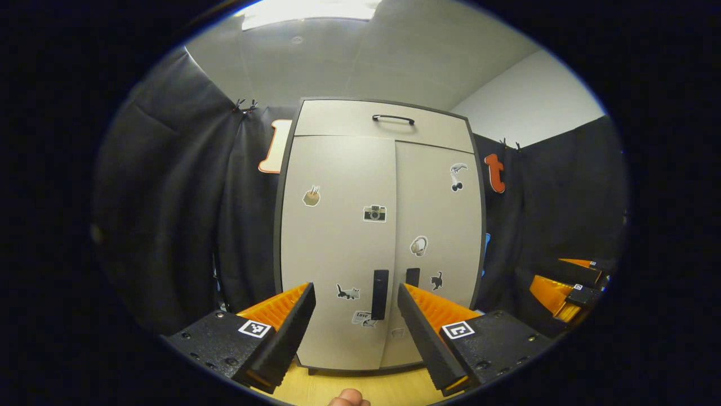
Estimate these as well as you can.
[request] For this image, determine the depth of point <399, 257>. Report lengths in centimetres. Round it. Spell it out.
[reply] thirty-five centimetres
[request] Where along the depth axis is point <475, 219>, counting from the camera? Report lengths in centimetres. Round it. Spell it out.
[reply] thirty-eight centimetres
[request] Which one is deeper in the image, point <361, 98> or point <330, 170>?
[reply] point <361, 98>
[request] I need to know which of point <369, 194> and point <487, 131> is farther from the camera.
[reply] point <487, 131>
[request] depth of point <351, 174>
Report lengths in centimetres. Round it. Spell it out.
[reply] thirty-eight centimetres
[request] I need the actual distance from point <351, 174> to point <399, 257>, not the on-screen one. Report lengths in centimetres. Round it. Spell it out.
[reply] twenty-two centimetres
